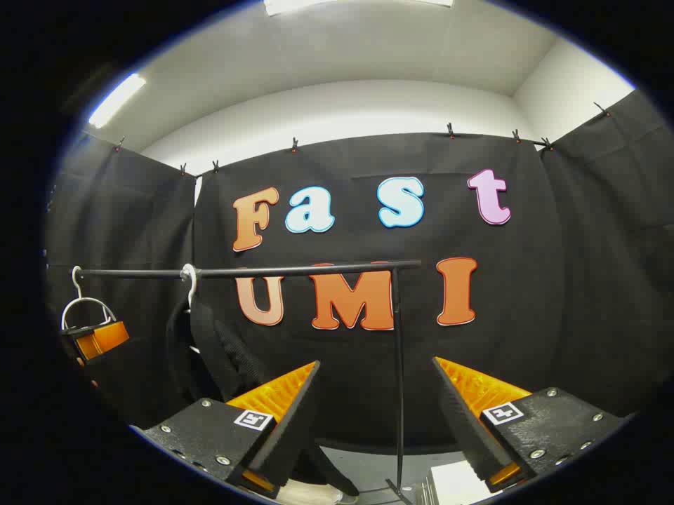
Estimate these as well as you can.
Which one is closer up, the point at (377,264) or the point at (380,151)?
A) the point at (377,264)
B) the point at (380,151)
A
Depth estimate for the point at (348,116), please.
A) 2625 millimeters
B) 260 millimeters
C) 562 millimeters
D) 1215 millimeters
D
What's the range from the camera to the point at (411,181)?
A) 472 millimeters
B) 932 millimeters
B
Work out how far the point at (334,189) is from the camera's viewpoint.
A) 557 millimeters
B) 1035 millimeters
B
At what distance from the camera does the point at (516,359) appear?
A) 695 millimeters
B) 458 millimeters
A
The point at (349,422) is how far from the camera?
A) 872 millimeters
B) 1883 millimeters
A
